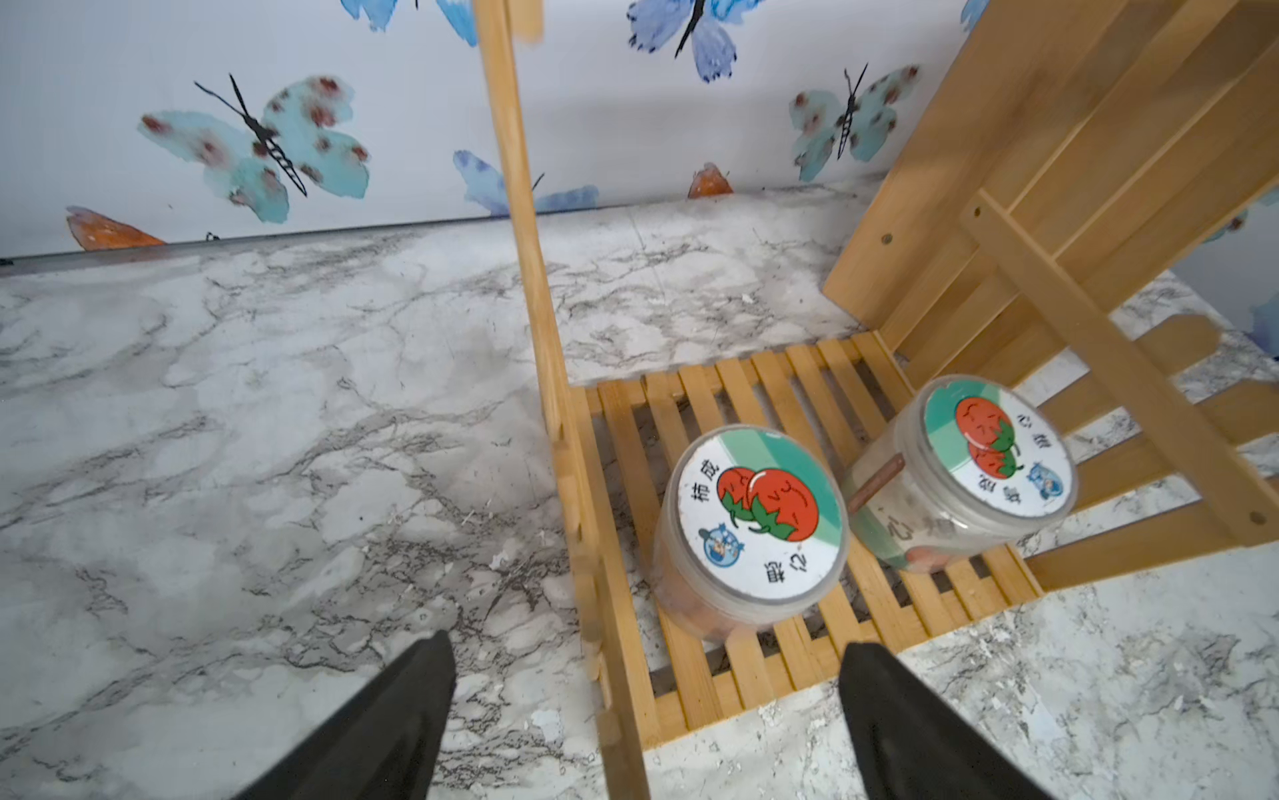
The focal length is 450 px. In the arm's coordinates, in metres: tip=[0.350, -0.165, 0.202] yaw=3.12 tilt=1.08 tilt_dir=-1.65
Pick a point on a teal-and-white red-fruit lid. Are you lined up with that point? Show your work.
Teal-and-white red-fruit lid: at (761, 518)
Where the gripper would land if lowered vertically: (632, 680)
Error right in the image: about 0.060 m
Error up in the image: about 0.062 m
Image right, in the arm's axes = (cos(yaw), sin(yaw)) = (cos(3.12), sin(3.12)) = (-1.000, 0.022)
Image up, in the arm's axes = (-sin(yaw), cos(yaw)) = (-0.022, -1.000)
Move = error right * image right + error up * image up = 0.060 * (-1.000, 0.022) + 0.062 * (-0.022, -1.000) = (-0.061, -0.061) m
New position = tip + move = (0.350, -0.165) + (-0.061, -0.061) = (0.289, -0.226) m
Distance to move = sqrt((-0.061)^2 + (-0.061)^2) = 0.086 m
Lined up (within 0.02 m)? 0.086 >= 0.02, so no
